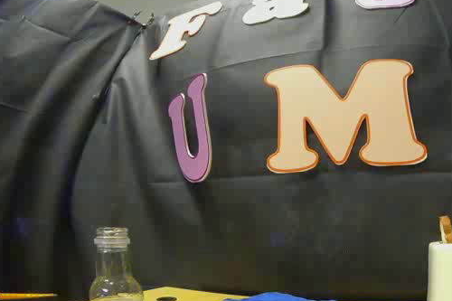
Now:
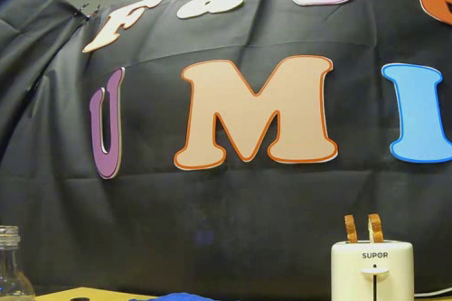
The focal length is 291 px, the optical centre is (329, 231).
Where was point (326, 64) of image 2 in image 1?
[406, 67]
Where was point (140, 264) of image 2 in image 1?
[230, 264]
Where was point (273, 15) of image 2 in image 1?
[341, 20]
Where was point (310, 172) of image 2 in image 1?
[401, 174]
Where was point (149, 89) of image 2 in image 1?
[233, 95]
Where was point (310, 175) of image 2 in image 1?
[401, 177]
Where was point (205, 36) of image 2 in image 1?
[279, 42]
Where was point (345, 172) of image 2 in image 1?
[435, 173]
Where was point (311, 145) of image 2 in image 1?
[401, 148]
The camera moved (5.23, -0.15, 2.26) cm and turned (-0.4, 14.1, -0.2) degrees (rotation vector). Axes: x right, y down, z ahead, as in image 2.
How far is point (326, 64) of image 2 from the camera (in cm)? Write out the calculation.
Match in image 1: (406, 67)
Lens distortion: too large to triangulate
Depth by eye ≈ 66.0 cm
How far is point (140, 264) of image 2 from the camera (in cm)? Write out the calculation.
Match in image 1: (230, 264)
Lens distortion: too large to triangulate
Depth by eye ≈ 66.5 cm
